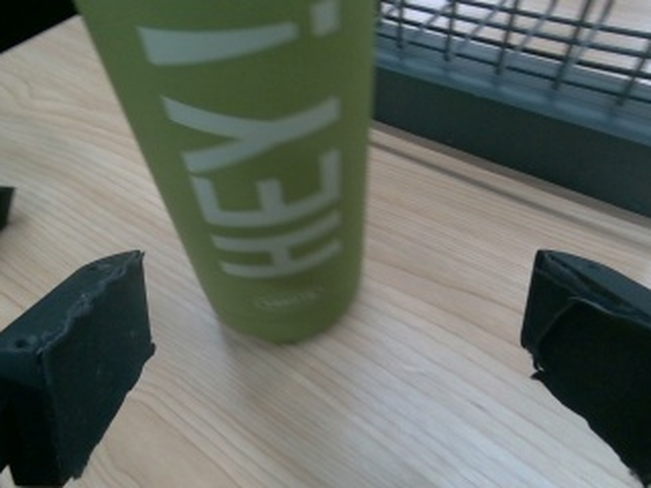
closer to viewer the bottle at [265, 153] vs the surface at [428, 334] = the bottle at [265, 153]
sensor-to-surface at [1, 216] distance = 22.6 cm
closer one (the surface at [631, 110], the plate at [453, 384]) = plate not visible
